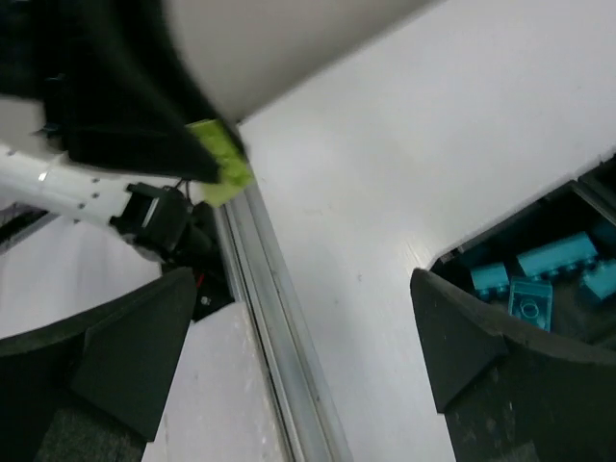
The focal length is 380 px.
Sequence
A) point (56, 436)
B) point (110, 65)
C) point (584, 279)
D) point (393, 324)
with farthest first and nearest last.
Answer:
point (393, 324), point (584, 279), point (110, 65), point (56, 436)

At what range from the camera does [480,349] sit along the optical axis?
0.086 m

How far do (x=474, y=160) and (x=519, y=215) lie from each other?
0.152 metres

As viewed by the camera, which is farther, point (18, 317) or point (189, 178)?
point (18, 317)

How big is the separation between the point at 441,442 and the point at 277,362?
20.1 centimetres

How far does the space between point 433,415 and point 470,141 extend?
329mm

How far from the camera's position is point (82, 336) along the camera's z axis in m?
0.081

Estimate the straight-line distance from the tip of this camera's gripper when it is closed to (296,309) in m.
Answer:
0.340

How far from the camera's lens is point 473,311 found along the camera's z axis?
3.82 inches

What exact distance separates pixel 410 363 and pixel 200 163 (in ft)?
0.976

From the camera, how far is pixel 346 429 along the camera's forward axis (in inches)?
15.16

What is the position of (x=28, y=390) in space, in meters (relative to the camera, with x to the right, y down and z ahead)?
(-0.050, 0.028, 0.064)

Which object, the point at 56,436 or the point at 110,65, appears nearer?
the point at 56,436

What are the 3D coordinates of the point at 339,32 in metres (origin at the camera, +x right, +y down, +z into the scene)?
(0.042, -0.362, 0.693)

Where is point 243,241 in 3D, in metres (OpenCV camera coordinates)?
(-0.110, 0.019, 0.568)

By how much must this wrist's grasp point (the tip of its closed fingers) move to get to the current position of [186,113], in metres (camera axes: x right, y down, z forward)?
(-0.076, -0.092, 0.088)

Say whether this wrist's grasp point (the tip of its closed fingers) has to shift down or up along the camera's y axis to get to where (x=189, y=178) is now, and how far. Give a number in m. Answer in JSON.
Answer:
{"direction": "up", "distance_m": 0.049}

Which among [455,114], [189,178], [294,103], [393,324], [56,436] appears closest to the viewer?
[56,436]

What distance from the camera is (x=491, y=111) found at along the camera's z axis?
1.627 feet

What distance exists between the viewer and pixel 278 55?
2.255 ft

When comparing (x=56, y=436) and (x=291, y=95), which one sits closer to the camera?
(x=56, y=436)

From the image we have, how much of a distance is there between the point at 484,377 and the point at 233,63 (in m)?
0.699

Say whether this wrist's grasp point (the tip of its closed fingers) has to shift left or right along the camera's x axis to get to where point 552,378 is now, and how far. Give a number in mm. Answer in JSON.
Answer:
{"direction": "right", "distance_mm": 43}

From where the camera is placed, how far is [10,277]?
0.769 metres

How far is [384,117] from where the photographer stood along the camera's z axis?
565 millimetres

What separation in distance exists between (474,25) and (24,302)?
930mm

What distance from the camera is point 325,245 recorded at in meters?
0.500
